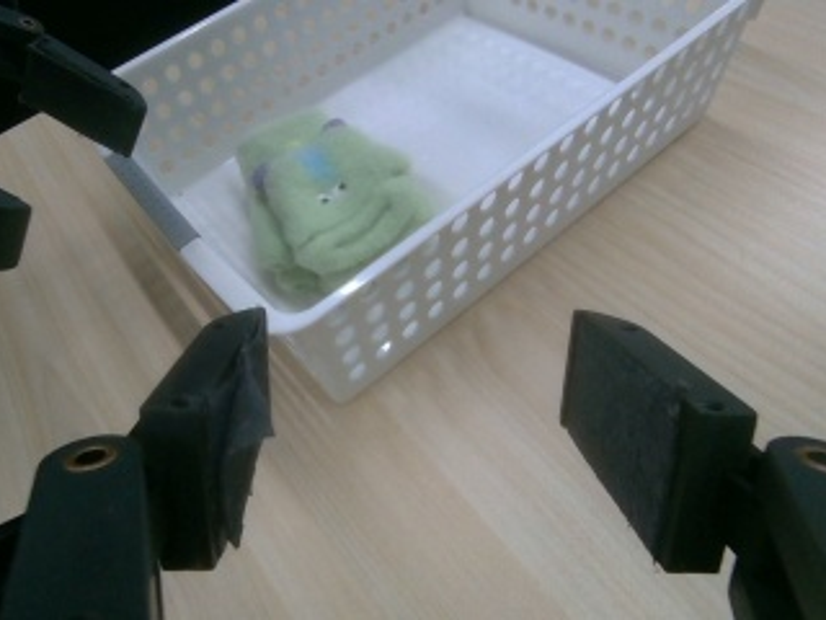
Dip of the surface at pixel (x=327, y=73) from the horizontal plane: 85°
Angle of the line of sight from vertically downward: 33°
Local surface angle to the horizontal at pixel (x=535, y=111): 0°
